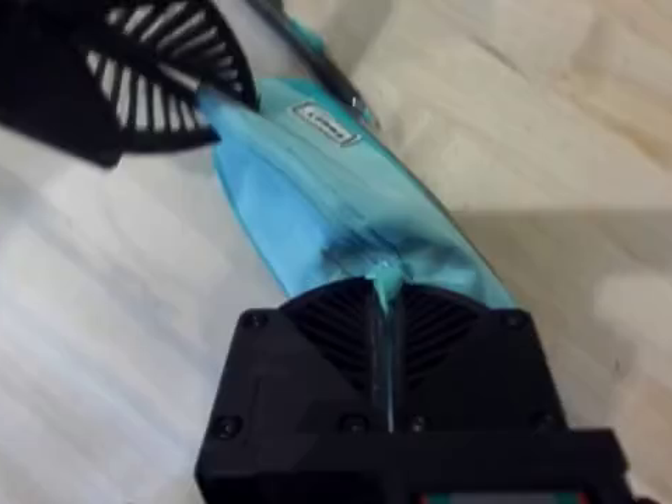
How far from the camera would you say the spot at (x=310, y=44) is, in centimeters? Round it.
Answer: Approximately 29 centimeters.
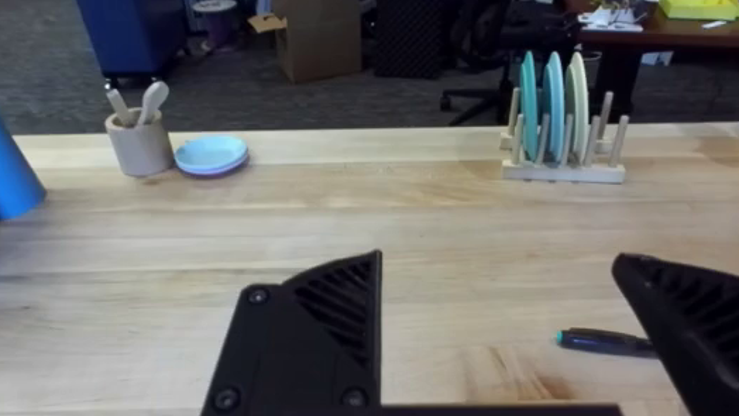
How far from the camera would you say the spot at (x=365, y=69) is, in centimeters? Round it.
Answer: Approximately 340 centimeters.
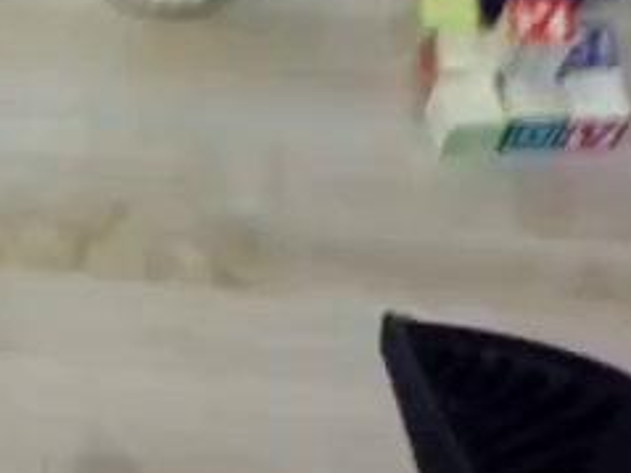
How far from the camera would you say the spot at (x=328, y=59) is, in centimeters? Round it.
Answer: Approximately 55 centimeters.
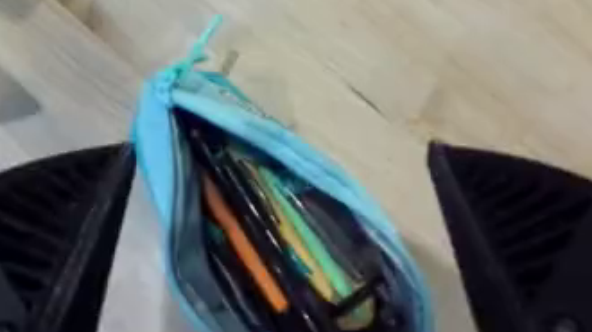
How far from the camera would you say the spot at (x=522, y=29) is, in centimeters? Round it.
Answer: Approximately 48 centimeters.
